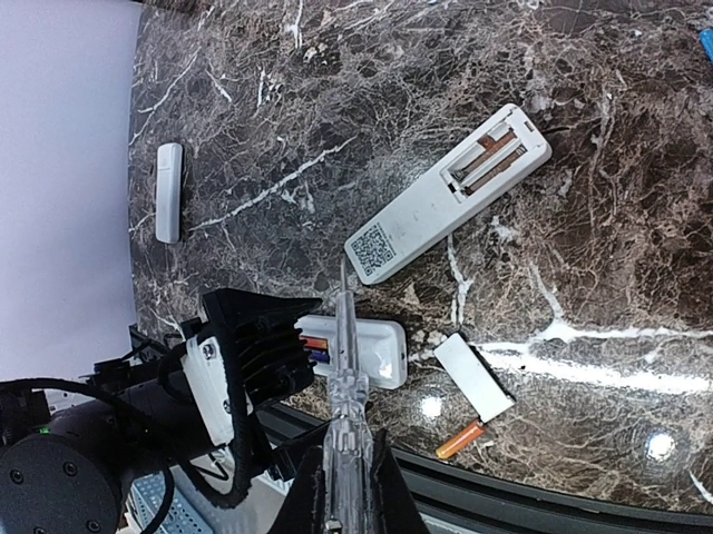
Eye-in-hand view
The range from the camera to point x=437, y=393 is 25.3 centimeters.
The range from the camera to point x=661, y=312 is 15.6 centimeters.
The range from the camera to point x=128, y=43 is 62.5 centimeters.
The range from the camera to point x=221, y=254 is 41.2 centimeters.
